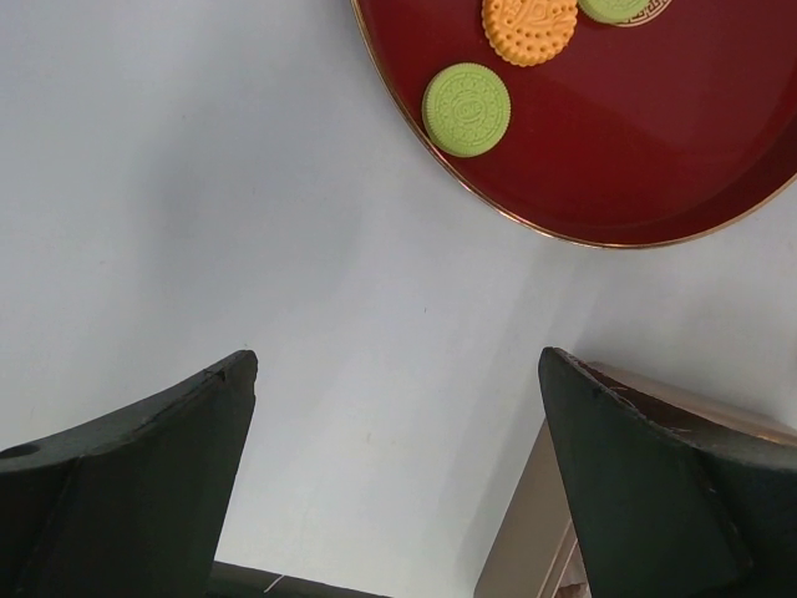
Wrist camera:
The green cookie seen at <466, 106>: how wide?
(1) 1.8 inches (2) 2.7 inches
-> (1)
